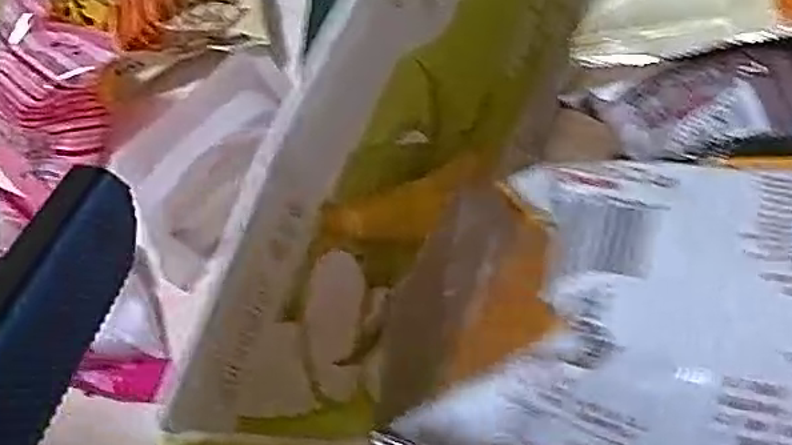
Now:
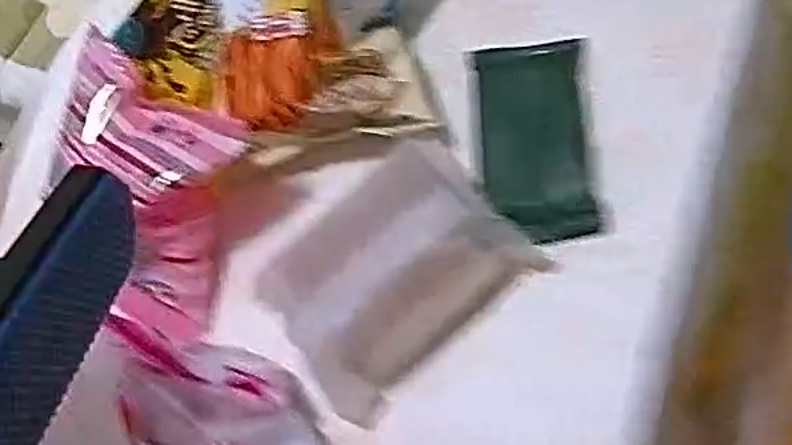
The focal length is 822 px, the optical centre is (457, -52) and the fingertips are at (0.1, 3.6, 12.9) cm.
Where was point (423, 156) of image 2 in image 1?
[252, 66]
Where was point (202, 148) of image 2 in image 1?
[83, 58]
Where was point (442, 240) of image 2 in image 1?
[244, 128]
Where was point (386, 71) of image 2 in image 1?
out of view
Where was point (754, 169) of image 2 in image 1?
[433, 55]
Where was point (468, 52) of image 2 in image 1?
out of view
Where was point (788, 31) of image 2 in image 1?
out of view
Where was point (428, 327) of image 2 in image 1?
[230, 201]
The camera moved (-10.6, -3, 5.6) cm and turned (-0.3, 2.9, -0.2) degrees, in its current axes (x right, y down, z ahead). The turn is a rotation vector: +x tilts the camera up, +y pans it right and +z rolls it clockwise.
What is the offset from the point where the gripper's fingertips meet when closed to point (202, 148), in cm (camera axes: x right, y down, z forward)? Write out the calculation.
In image 1: (83, 58)
Lens distortion: too large to triangulate
Estimated depth: about 32.6 cm
Right of the camera: about -10.7 cm
Down from the camera: about 8.4 cm
From the fingertips = (right, down, depth) - fingertips = (-10.7, 8.4, 32.6) - (0.1, 3.6, 12.9) = (-10.8, 4.8, 19.7) cm
Between the fingers? no
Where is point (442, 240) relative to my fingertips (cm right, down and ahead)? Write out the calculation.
In image 1: (244, 128)
Lens distortion: small
Corrected for the turn = (244, 128) rotated by (0.3, -2.9, 0.2) degrees = (199, 125)
Parallax in x = 199 - 442 = -243 px
Pixels from centre = 199 - 457 = -258 px
Depth = (focal length * move right - pixels from centre * move ahead) / parallax = (822 * (-10.6) - (-258) * 5.6) / (-243) = (-8713.2 - (-1444.8)) / (-243) = -7268.4 / (-243) = 29.9 cm
Right of the camera: about -0.6 cm
Down from the camera: about 11.1 cm
From the fingertips = (right, down, depth) - fingertips = (-0.6, 11.1, 29.9) - (0.1, 3.6, 12.9) = (-0.7, 7.5, 17.0) cm
Between the fingers? no
